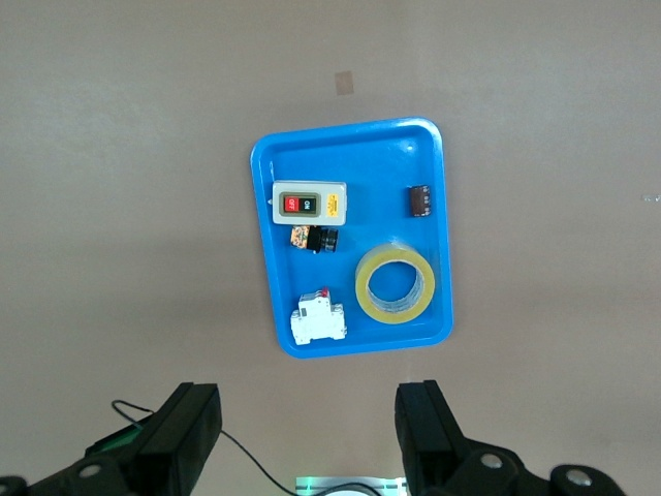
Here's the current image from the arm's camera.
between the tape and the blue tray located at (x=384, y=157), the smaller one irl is the tape.
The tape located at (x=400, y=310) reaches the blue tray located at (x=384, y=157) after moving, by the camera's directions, 0.023 metres left, 0.219 metres up and 0.008 metres back.
